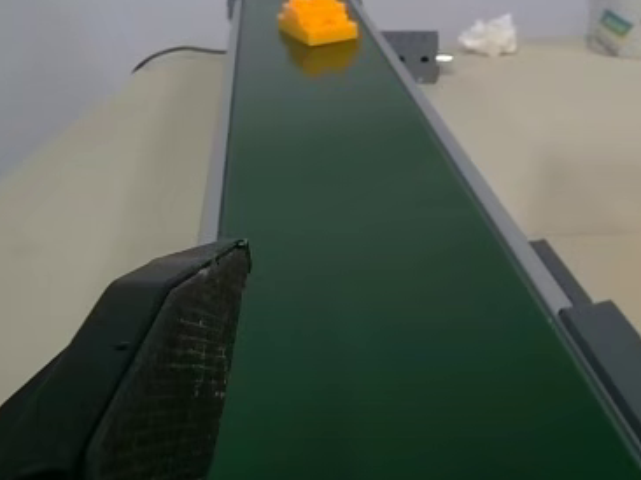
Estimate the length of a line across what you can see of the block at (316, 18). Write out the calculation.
Physical size ≈ 5.0 cm
Edge pixels: (278, 24), (350, 14)
Apparent size = sqrt((350 - 278)^2 + (24 - 14)^2) = 73 px
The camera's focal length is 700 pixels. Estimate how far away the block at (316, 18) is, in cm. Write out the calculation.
Depth = focal length * physical size / apparent size = 700 * 5.0 / 73 = 47.9 cm
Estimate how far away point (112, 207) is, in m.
0.396
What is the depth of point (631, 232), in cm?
34.8
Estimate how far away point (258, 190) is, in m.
0.240
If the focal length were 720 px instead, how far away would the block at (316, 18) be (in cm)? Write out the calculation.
Depth = focal length * physical size / apparent size = 720 * 5.0 / 73 = 49.3 cm
